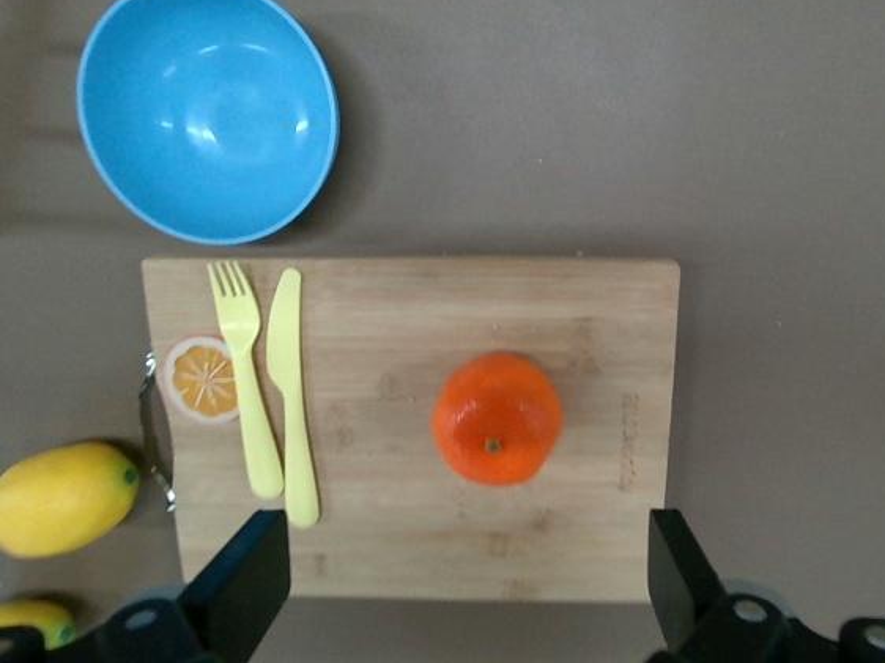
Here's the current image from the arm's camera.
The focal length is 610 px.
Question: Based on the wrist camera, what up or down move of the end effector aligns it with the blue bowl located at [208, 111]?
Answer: Offset is 15.0 cm up.

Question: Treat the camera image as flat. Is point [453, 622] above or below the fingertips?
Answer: In the camera image, point [453, 622] is below the fingertips.

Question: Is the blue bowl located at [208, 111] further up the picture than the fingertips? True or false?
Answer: True.

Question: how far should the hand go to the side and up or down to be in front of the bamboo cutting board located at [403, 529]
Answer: That's 6.1 cm to the left and 11.9 cm down.

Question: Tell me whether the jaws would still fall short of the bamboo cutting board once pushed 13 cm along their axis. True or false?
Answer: True.

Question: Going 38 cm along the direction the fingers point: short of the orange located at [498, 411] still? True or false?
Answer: False.

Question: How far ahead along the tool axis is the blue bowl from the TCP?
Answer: Roughly 20.3 cm.

